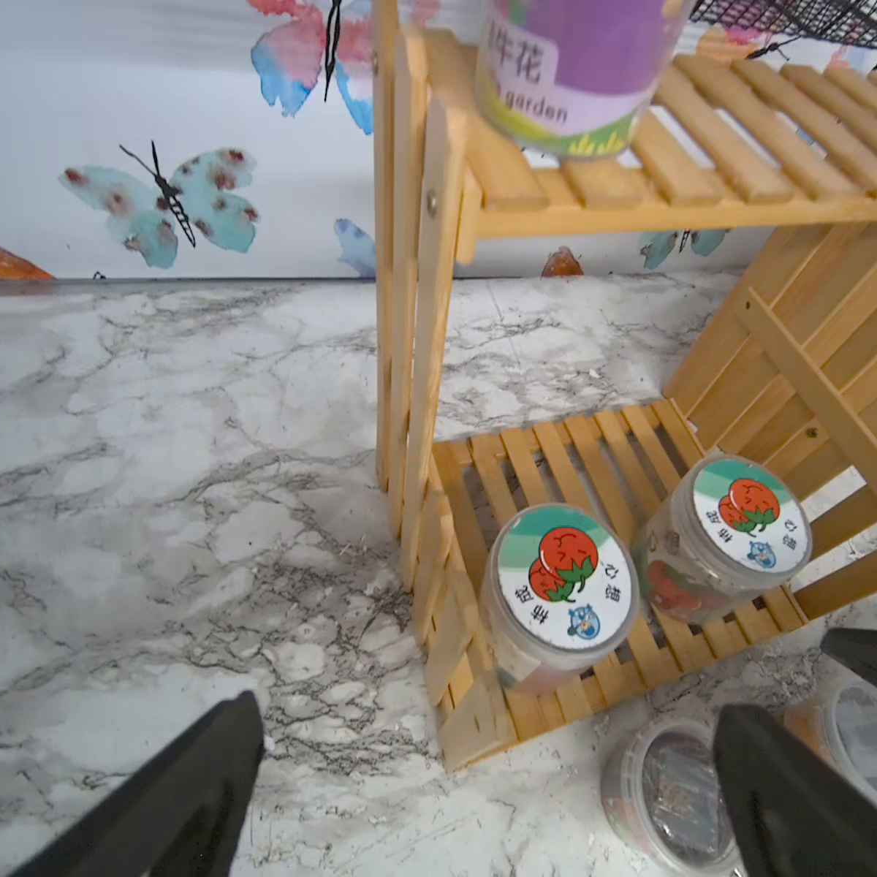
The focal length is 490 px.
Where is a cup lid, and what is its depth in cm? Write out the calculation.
Location: (564, 564)
Edge pixels: (552, 504), (576, 651)
Apparent size = √((576 − 552)² + (651 − 504)²) = 149 px
Physical size ≈ 7.5 cm
Depth = focal length × physical size ÷ apparent size = 490 × 7.5 ÷ 149 = 24.7 cm
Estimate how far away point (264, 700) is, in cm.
30.0
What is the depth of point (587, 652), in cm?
24.3
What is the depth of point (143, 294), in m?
0.449
